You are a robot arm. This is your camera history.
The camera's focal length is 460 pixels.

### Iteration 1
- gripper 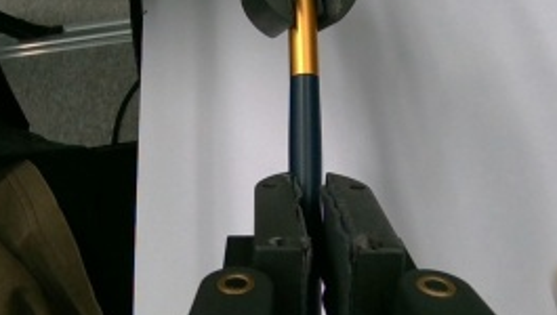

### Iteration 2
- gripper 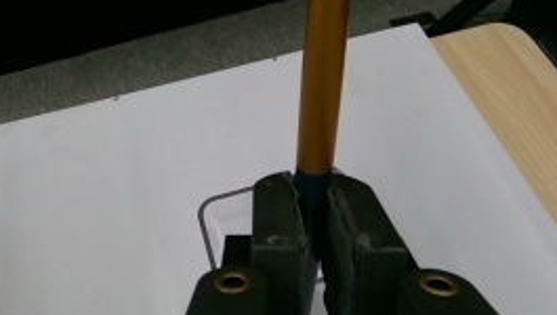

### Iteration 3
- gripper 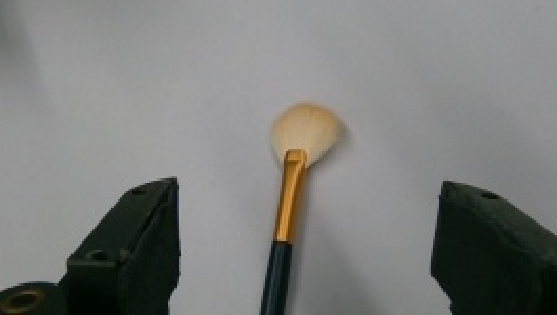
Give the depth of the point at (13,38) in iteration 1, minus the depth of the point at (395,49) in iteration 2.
84.0 cm
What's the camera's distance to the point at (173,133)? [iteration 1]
24.1 cm

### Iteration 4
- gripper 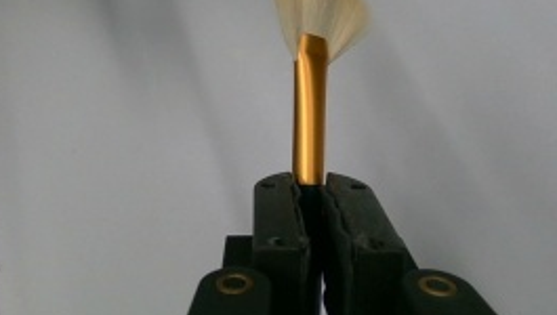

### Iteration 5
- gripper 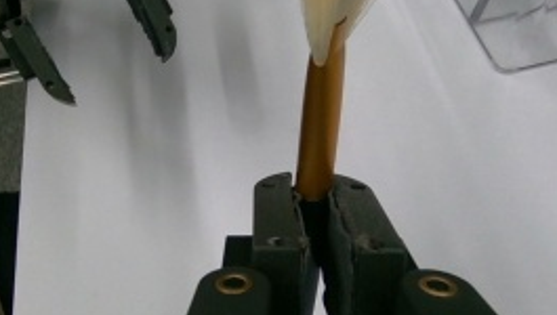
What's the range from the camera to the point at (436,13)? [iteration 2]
136.9 cm
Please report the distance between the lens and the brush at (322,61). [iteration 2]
8.5 cm

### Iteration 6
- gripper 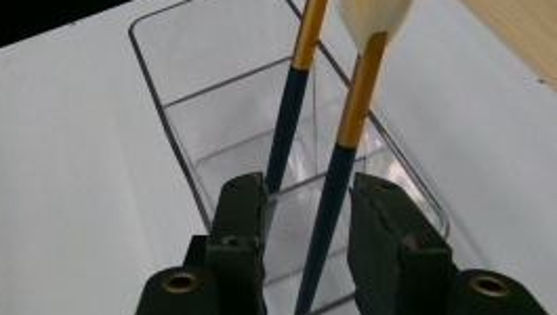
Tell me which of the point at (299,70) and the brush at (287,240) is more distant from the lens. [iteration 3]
The point at (299,70)
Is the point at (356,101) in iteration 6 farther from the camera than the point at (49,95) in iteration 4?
No
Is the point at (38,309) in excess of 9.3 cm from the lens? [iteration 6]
Yes
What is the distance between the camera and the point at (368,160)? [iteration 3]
17.0 cm
